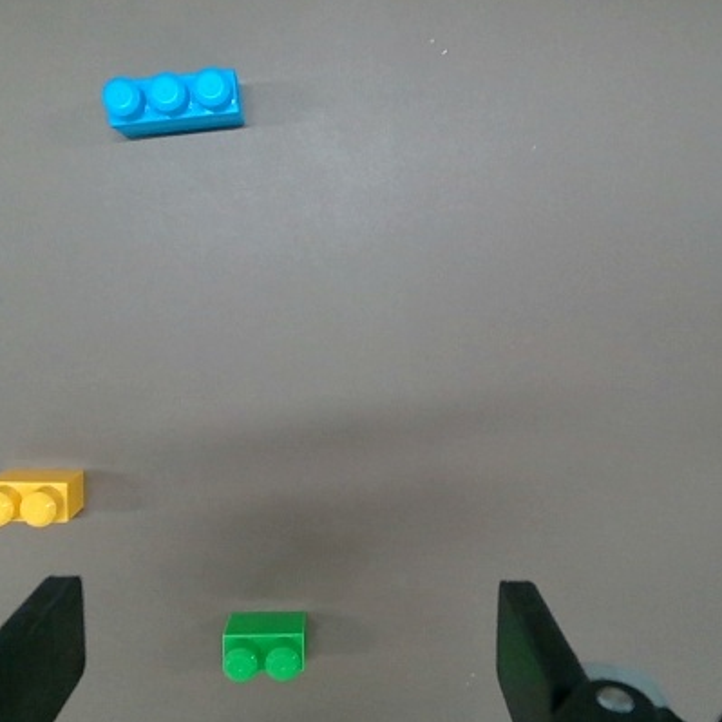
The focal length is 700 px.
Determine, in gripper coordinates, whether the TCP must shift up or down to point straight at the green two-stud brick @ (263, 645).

Down.

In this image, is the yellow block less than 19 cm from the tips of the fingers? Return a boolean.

False

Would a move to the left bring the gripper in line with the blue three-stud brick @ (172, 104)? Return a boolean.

True

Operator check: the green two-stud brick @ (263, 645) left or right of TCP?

Left.

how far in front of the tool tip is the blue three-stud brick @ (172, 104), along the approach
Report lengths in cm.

34.4 cm.

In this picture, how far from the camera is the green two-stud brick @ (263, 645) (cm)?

53.1 cm.

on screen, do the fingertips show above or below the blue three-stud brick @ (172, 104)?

Below.

